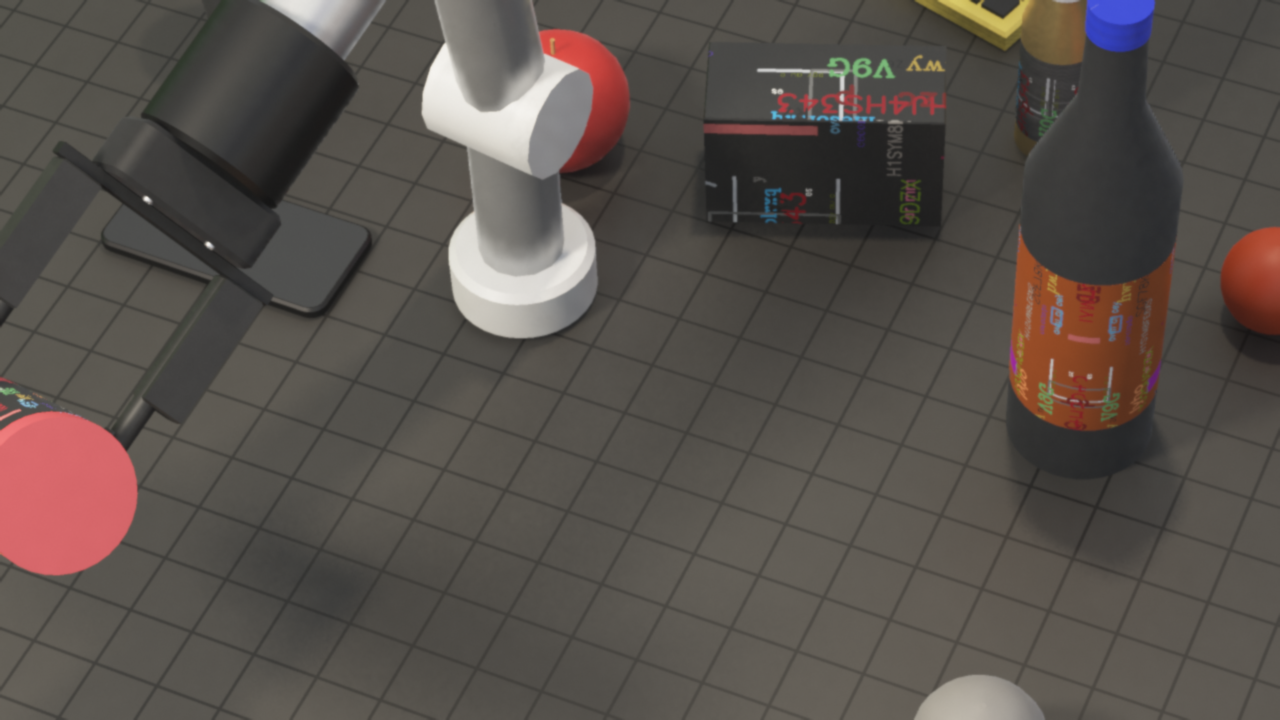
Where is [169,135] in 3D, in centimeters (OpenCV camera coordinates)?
(-20.0, -9.5, 141.8)

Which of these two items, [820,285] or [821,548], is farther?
[820,285]

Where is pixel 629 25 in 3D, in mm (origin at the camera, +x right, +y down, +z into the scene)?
(-6, -195, 1945)

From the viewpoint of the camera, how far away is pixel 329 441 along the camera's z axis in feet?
5.74

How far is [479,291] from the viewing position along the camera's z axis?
1.77 metres

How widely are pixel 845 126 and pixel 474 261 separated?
0.690ft

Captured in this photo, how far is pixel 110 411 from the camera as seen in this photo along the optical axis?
1770 millimetres

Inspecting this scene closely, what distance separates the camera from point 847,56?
5.927ft

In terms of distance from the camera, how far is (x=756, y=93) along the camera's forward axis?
1.79 m

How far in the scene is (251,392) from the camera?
177.4 cm

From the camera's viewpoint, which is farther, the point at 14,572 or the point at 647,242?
the point at 647,242

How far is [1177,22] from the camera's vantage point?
1.93 m

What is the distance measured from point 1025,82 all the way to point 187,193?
57.7cm

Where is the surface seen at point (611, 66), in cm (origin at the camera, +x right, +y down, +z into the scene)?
(-1.6, -16.1, 183.6)

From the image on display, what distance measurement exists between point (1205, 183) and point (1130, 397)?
21.9 centimetres

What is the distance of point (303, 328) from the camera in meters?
1.80

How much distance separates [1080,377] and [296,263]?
1.454 feet

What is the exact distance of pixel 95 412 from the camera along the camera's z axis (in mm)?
1769

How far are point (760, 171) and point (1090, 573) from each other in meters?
0.29

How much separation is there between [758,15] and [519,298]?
280 millimetres
